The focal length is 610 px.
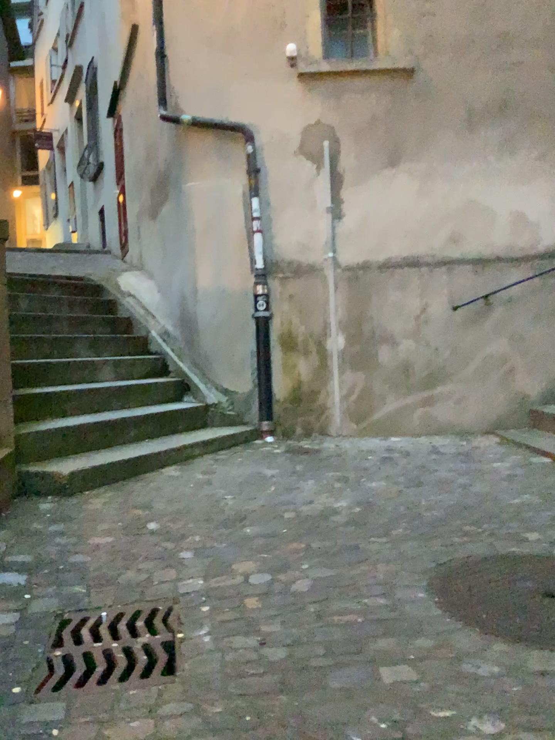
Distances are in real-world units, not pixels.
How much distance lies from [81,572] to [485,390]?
3365 mm

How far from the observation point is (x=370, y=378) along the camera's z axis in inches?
183

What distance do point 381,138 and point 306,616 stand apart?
13.1 ft

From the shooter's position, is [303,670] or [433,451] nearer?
[303,670]

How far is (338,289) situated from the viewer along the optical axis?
15.4ft

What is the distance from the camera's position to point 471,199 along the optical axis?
15.6ft

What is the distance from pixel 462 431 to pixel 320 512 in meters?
2.05

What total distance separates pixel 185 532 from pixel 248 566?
0.48 meters

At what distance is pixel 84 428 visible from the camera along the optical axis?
3.68m

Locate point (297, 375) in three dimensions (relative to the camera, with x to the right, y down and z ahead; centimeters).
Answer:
(16, 11, 466)

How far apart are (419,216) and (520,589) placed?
3406 millimetres

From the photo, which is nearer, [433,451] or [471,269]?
[433,451]

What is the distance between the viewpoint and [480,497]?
2900 mm

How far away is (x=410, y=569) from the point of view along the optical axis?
2.12 meters

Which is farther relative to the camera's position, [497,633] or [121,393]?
[121,393]

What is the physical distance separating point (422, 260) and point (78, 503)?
311cm

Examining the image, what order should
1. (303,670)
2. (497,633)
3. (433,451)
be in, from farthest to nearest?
(433,451) → (497,633) → (303,670)

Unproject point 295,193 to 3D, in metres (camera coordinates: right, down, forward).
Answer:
(0.15, -1.33, 4.80)

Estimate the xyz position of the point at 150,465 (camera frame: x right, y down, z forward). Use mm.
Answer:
(-744, 611, 3590)

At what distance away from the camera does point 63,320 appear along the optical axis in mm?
4984

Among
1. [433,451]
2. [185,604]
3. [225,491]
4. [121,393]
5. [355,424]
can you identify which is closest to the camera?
[185,604]

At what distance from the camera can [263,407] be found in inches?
182

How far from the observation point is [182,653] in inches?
65.7
